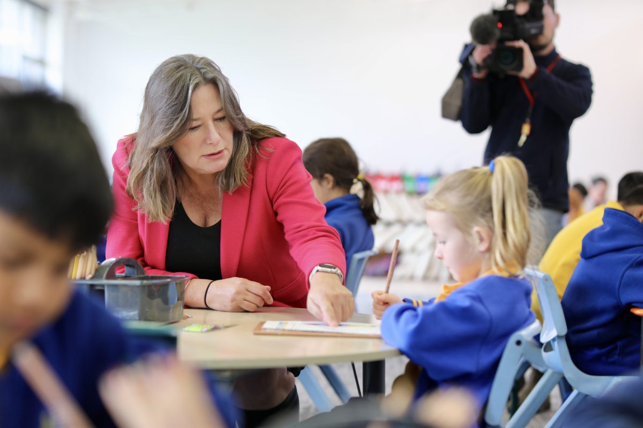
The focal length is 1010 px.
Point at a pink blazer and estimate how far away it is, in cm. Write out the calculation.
Position in the image: (248, 226)
Endpoints: (112, 218), (335, 231)
Apparent span = sqrt((335 - 112)^2 + (231 - 218)^2) = 223 px
Physical span: about 61.1 cm
Depth = focal length * physical span / apparent span = 1010 * 61.1 / 223 = 276.7 cm
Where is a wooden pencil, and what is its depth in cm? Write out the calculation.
Position in the image: (392, 266)
Endpoints: (386, 292), (398, 239)
Apparent span = sqrt((398 - 386)^2 + (292 - 239)^2) = 54 px
Physical span: about 13.6 cm
Depth = focal length * physical span / apparent span = 1010 * 13.6 / 54 = 254.4 cm
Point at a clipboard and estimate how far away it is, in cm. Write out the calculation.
Position in the image: (309, 334)
Endpoints: (254, 330), (381, 336)
Apparent span = sqrt((381 - 254)^2 + (336 - 330)^2) = 127 px
Physical span: about 28.5 cm
Depth = focal length * physical span / apparent span = 1010 * 28.5 / 127 = 226.7 cm
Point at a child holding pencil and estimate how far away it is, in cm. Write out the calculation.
Position in the image: (480, 275)
Endpoints: (436, 387), (503, 156)
Apparent span = sqrt((503 - 436)^2 + (387 - 156)^2) = 241 px
Physical span: about 56.0 cm
Depth = focal length * physical span / apparent span = 1010 * 56.0 / 241 = 234.7 cm
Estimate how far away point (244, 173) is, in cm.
273.0
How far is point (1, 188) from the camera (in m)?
1.386
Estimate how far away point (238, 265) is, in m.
2.736
